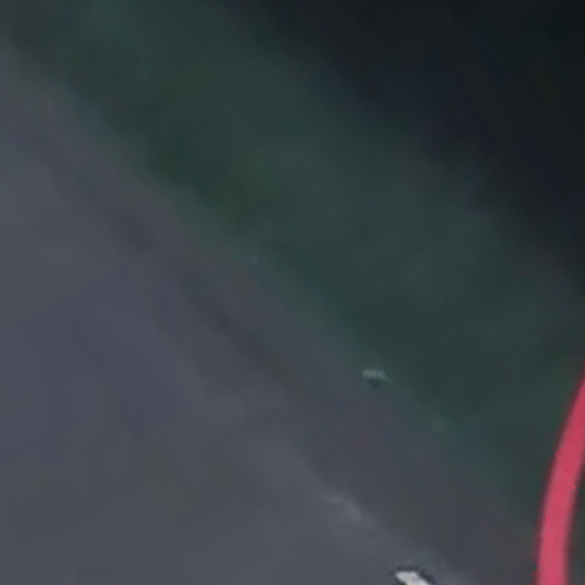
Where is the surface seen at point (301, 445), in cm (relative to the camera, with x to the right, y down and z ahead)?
(0.3, 5.0, 48.1)

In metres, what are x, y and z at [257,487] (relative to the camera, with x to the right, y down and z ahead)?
(-0.011, 0.062, 0.472)

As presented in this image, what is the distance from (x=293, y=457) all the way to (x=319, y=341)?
42mm

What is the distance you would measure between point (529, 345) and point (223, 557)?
12.2 centimetres

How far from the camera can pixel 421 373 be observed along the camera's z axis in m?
0.487

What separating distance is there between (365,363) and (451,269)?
0.152ft

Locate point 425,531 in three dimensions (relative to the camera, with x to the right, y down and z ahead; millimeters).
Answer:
(41, 74, 459)

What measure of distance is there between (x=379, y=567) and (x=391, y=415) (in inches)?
2.04

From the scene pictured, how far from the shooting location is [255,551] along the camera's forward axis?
459mm

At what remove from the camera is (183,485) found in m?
0.477

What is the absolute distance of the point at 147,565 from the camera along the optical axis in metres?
0.461

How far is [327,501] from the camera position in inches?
18.34

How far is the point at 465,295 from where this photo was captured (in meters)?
0.498

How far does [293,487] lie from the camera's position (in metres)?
0.470

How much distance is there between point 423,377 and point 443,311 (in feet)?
0.081

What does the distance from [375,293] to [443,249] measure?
0.029 metres

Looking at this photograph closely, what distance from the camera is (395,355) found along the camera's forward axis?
0.491m

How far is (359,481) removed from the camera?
0.470 metres
